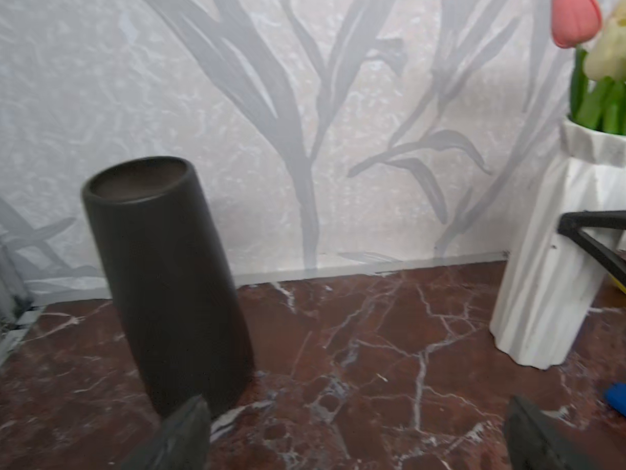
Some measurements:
Q1. Would denying that the black vase at (155, 234) is to the right of the white ribbed vase at (551, 283) be a mistake?
A1. No

Q2. Were this image turned on its side clockwise, would the white ribbed vase at (551, 283) be shown above or below the black vase at (155, 234)?
A2. Below

